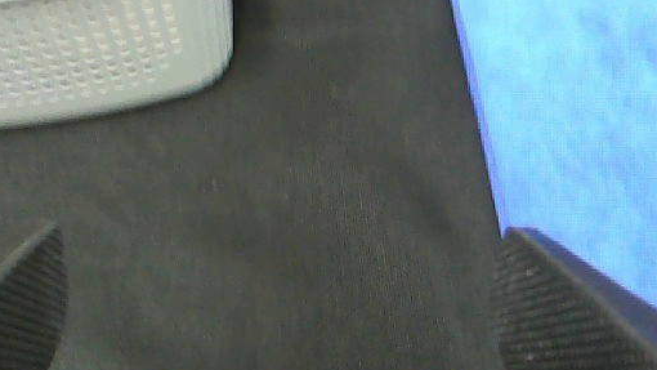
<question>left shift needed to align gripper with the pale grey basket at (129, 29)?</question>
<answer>Yes.</answer>
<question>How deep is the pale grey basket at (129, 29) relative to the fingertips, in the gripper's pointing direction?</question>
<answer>Around 10 inches.</answer>
